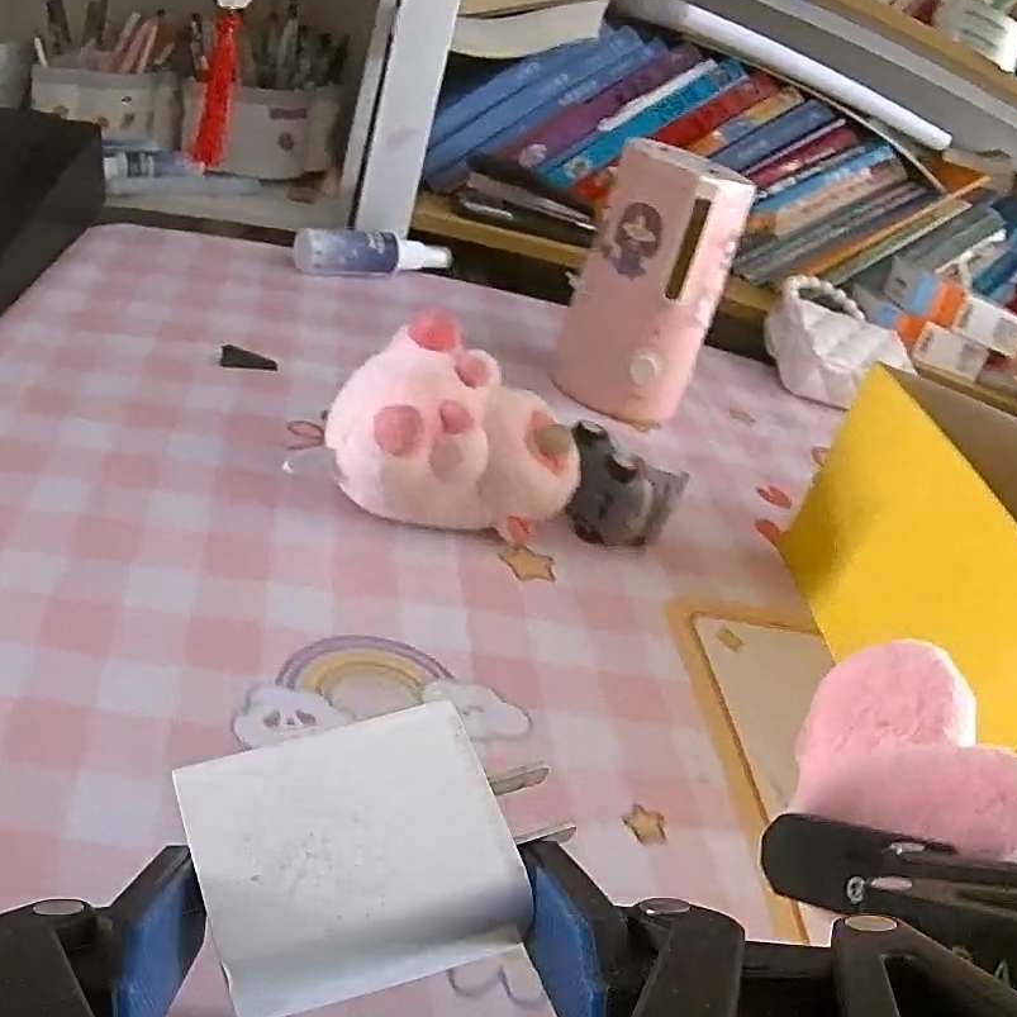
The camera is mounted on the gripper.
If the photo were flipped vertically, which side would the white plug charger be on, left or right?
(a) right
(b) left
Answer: (b)
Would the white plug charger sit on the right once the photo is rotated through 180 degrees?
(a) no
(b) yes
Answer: (b)
